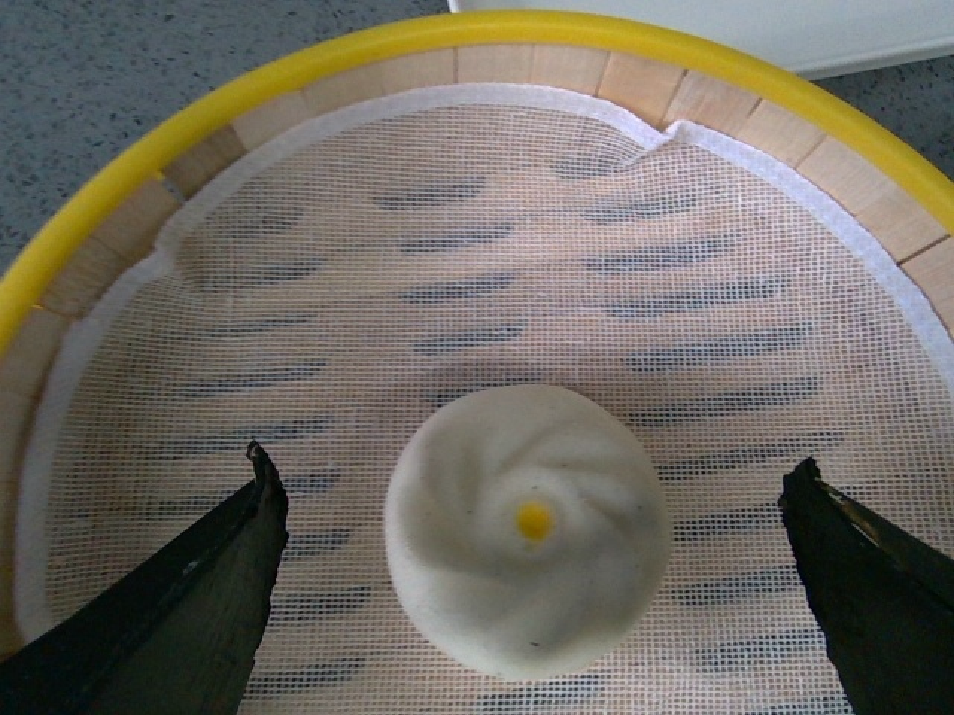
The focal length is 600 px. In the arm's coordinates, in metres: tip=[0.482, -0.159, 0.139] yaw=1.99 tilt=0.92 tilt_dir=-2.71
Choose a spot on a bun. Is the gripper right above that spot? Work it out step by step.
Bun: at (526, 526)
Spot straight below the gripper: (528, 492)
Offset right in the image ≈ 0.001 m
Offset up in the image ≈ -0.006 m
Image right, in the arm's axes = (cos(yaw), sin(yaw)) = (cos(1.99), sin(1.99)) = (-0.407, 0.913)
Image up, in the arm's axes = (-sin(yaw), cos(yaw)) = (-0.913, -0.407)
Move = offset right · image right + offset up · image up = 0.001 · (-0.407, 0.913) + (-0.006) · (-0.913, -0.407) = (0.005, 0.003) m
New position = tip + move = (0.482, -0.159) + (0.005, 0.003) = (0.487, -0.156) m
Length of the move = √(0.005² + 0.003²) = 0.006 m
Lined up (within 0.02 m)? 0.006 < 0.02, so yes
